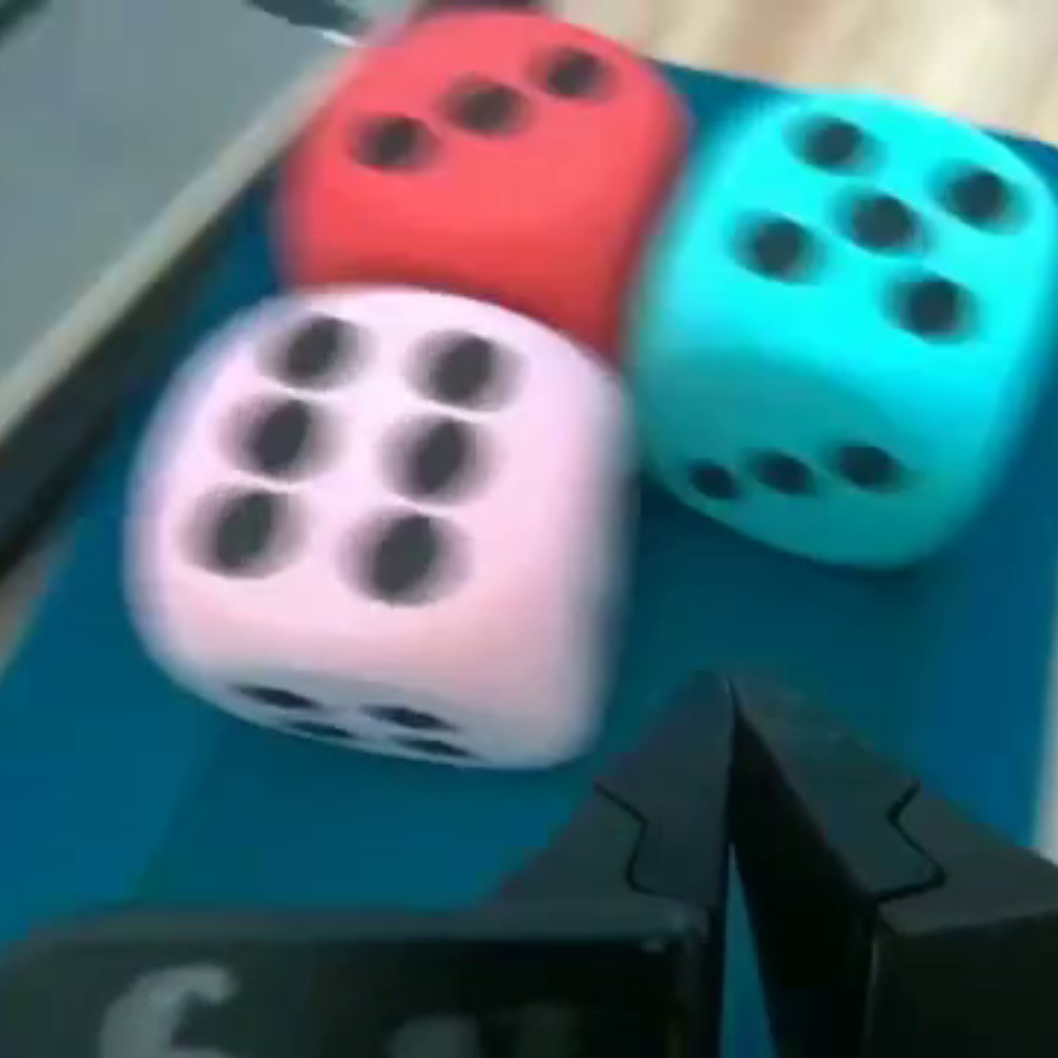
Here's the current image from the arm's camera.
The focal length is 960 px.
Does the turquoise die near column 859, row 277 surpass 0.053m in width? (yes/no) yes
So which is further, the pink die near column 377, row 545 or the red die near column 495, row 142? the red die
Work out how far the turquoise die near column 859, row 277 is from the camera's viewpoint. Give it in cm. 18.7cm
